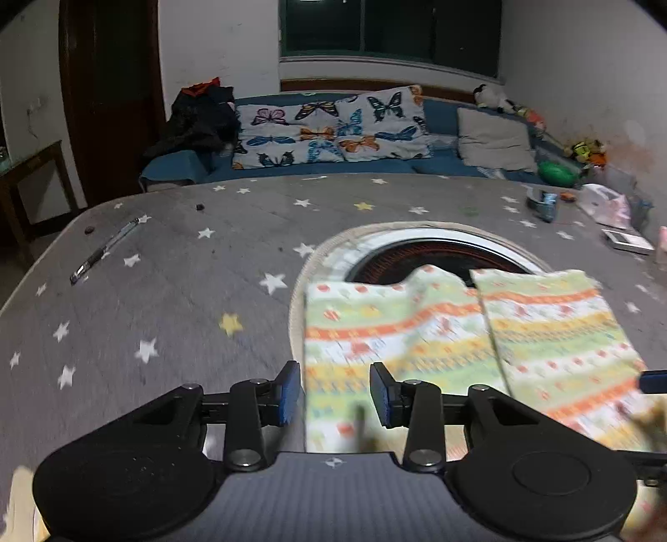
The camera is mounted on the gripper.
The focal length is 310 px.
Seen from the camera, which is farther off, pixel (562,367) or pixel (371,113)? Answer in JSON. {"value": "pixel (371,113)"}
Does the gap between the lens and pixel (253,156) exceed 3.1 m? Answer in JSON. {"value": false}
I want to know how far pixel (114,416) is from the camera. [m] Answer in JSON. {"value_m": 0.169}
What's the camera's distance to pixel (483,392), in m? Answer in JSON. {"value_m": 0.093}
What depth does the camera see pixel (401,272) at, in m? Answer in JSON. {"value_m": 0.305}
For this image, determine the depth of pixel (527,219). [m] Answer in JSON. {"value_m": 0.413}
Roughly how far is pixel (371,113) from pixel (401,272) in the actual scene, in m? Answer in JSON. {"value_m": 1.682}
